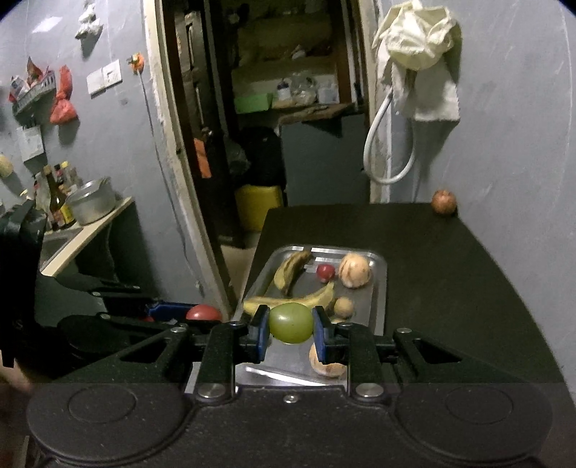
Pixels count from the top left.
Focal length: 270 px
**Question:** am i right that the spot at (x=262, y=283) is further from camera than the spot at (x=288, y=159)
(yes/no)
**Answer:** no

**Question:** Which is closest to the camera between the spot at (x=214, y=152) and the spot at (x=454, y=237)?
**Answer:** spot at (x=454, y=237)

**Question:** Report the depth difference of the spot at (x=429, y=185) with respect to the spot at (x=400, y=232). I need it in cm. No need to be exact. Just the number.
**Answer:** 20

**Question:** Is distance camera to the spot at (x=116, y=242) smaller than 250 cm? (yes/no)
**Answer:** yes

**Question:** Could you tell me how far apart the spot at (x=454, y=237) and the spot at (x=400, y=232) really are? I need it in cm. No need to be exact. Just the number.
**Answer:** 12

